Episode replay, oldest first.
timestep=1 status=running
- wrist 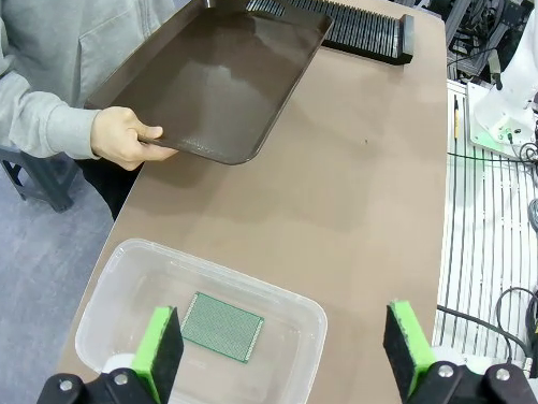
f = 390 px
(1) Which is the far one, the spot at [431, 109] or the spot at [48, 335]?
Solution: the spot at [48, 335]
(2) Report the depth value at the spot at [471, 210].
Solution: 878 mm
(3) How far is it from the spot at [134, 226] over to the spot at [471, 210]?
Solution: 776 mm
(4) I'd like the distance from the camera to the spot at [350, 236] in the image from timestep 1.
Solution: 678 mm
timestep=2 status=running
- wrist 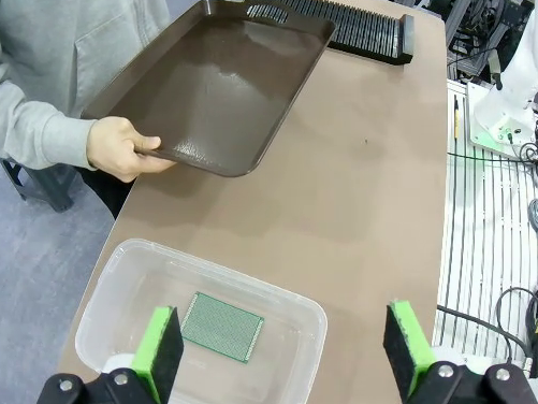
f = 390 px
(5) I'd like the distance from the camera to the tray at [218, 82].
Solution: 610 mm
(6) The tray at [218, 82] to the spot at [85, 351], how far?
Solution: 459 mm
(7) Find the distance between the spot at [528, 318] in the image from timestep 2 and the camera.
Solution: 750 mm
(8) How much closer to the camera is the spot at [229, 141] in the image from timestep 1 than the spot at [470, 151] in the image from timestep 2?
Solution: 430 mm
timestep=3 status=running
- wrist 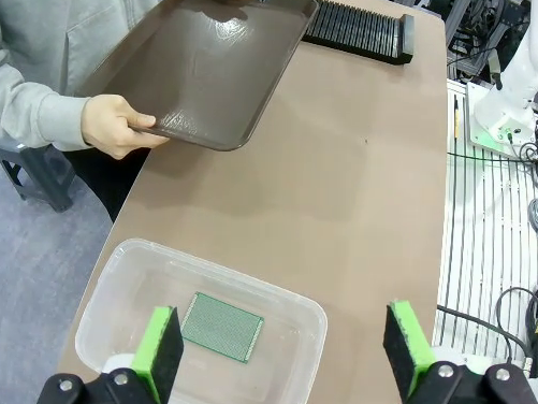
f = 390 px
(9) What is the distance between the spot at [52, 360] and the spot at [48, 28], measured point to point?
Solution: 1325 mm
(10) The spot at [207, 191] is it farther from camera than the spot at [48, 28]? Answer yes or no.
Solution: yes
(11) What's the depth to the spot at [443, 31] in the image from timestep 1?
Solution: 986 mm
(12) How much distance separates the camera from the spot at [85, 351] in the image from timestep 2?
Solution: 472 mm
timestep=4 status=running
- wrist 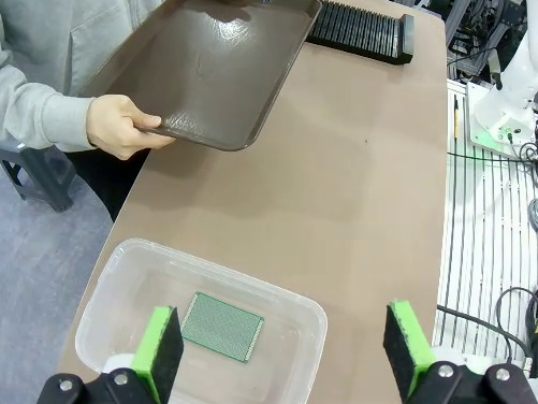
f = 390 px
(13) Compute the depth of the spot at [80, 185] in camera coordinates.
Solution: 1667 mm
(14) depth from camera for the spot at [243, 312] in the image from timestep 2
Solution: 602 mm
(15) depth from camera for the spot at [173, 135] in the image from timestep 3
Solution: 516 mm
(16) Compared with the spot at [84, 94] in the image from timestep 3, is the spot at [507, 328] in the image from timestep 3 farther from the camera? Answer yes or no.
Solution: yes
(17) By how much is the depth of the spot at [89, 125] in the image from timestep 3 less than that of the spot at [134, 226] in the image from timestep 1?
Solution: 183 mm
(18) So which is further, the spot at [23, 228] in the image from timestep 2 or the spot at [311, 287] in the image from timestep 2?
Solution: the spot at [23, 228] in the image from timestep 2
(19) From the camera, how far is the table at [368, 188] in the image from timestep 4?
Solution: 726 mm
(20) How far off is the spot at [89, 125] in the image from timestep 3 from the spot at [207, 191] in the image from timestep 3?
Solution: 270 mm
